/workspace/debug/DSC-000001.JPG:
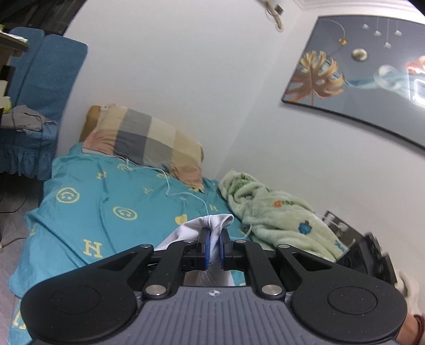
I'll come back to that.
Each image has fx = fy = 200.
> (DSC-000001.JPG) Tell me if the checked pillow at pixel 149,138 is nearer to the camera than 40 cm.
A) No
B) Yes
A)
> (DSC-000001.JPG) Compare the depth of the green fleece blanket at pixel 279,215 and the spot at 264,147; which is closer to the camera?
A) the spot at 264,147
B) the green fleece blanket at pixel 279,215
B)
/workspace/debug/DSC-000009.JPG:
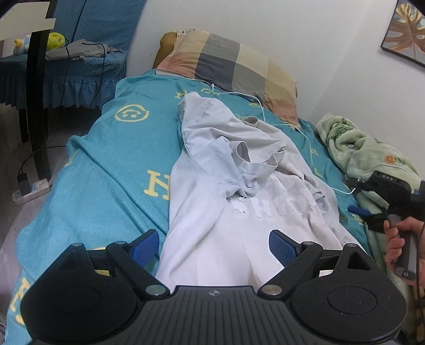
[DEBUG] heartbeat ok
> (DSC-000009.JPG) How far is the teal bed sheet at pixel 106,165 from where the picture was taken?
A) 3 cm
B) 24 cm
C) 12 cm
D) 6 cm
B)
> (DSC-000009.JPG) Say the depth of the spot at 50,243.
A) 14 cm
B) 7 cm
A)
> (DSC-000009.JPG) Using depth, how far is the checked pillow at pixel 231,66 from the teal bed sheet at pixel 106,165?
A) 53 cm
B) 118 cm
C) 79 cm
C)
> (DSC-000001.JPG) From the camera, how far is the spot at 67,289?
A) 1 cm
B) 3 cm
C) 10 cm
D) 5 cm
D)
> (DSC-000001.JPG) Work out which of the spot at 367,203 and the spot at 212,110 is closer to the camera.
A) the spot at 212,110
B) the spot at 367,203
B)
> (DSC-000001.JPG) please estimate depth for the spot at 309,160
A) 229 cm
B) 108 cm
B)
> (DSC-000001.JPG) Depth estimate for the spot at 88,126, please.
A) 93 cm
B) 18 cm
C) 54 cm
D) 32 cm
A)
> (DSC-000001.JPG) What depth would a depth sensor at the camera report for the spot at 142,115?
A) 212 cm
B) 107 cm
B)
